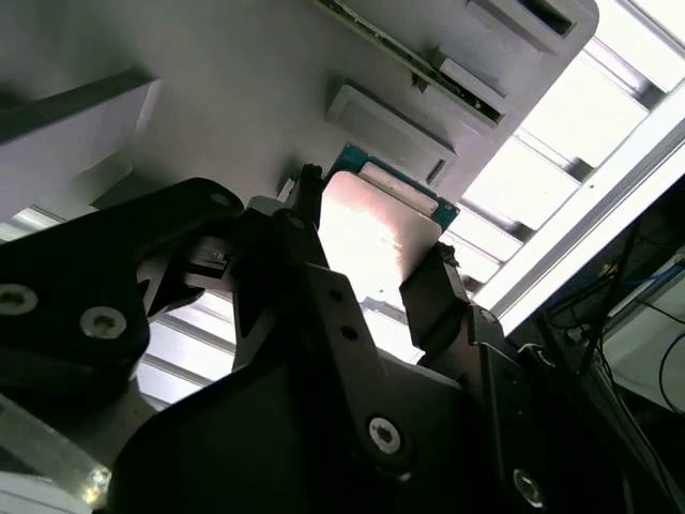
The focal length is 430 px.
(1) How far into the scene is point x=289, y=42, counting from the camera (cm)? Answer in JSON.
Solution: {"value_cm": 17.1}
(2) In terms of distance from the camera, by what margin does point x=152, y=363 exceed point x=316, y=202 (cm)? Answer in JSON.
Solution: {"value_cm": 15.6}
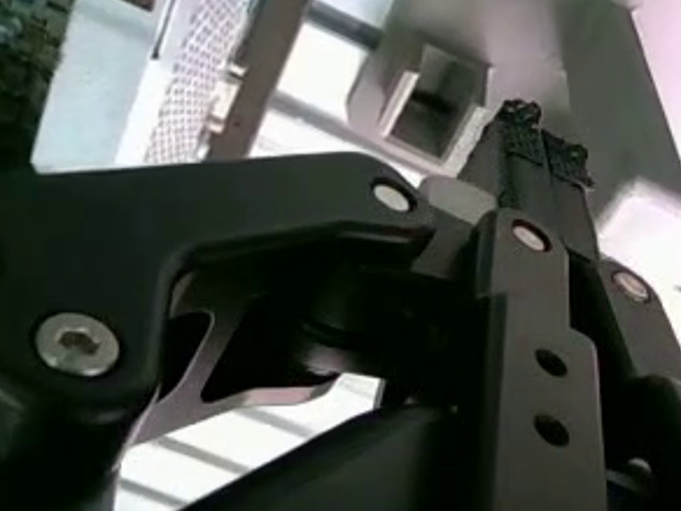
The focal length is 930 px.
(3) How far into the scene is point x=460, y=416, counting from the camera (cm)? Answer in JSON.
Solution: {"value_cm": 8.9}
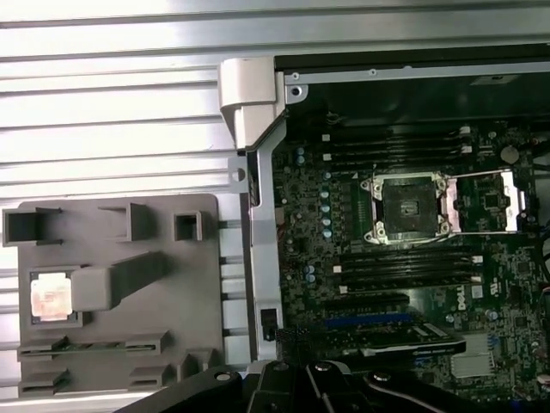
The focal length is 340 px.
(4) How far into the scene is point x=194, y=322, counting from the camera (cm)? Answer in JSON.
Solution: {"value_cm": 37.1}
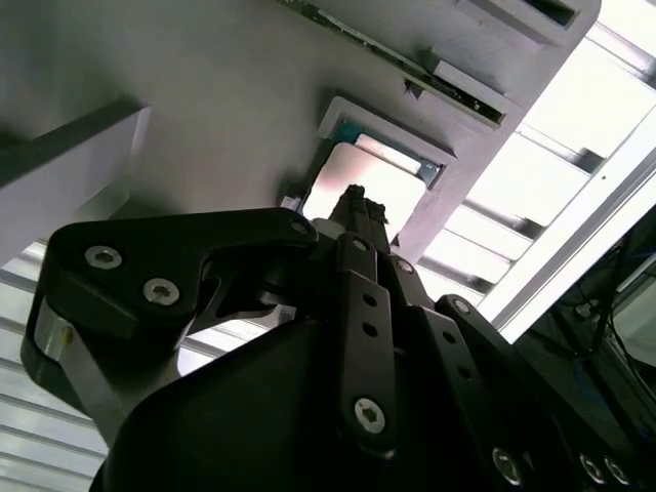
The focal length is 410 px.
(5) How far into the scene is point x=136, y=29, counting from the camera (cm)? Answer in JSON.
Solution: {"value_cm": 15.6}
